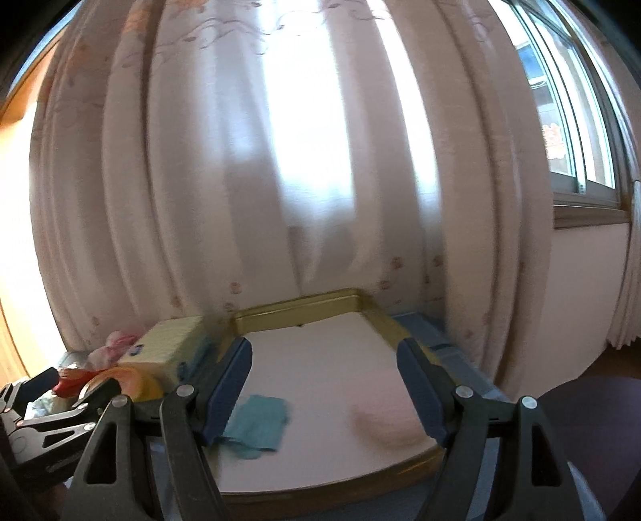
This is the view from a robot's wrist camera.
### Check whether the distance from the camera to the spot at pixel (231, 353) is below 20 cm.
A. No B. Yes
B

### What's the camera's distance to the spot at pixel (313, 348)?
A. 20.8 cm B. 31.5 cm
B

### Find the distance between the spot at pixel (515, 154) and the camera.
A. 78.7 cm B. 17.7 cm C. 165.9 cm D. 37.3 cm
B

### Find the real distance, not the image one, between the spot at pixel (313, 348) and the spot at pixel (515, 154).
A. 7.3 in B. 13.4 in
B

